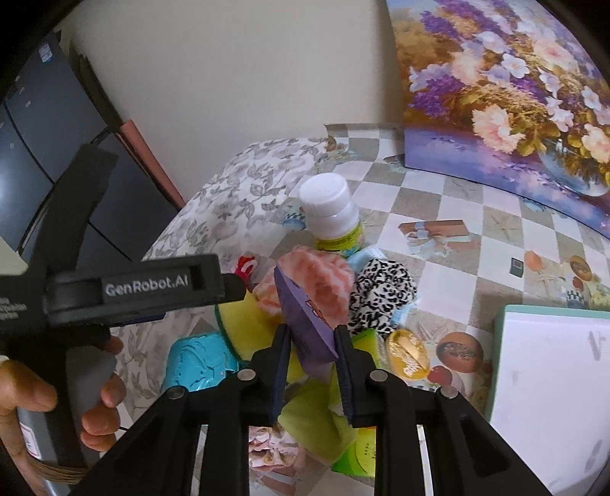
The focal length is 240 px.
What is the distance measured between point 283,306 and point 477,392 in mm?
201

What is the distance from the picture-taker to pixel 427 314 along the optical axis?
0.716 ft

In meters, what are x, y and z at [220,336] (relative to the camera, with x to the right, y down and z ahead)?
(-0.074, 0.056, 0.180)

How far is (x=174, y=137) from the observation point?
0.822 metres

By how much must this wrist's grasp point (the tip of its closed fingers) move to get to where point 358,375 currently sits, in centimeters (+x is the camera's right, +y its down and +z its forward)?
(1.6, 0.1, -5.4)

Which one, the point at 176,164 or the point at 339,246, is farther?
the point at 176,164

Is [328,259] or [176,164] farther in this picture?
[176,164]

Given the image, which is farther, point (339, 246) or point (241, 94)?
point (241, 94)

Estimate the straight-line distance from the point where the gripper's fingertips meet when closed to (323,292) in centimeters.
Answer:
6.8

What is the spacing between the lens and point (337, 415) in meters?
0.156

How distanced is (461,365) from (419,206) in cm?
21.9

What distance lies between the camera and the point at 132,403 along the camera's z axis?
259 millimetres

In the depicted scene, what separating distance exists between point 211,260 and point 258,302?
9.5cm

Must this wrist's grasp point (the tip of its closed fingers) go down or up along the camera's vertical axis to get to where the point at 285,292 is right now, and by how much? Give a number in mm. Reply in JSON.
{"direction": "up", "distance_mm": 23}

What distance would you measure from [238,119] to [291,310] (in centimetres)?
70.7

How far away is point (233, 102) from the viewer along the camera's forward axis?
1.786ft

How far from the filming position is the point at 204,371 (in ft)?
0.534

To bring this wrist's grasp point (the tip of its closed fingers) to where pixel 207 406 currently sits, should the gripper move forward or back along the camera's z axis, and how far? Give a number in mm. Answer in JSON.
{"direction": "back", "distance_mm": 68}

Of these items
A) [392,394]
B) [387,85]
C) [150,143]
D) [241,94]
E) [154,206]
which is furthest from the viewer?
[154,206]

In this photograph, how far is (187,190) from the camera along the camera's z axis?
123.2 centimetres

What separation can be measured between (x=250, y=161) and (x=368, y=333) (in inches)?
20.82

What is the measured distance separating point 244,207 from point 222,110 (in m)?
0.450

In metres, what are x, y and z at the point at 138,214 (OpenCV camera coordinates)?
(-0.992, -0.318, 1.070)

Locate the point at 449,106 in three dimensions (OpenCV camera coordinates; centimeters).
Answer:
(20.8, -24.0, 23.7)

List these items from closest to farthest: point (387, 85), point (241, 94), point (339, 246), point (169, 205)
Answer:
point (339, 246), point (387, 85), point (241, 94), point (169, 205)

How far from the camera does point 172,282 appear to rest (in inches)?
3.21

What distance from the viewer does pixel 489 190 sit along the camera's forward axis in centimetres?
27.1
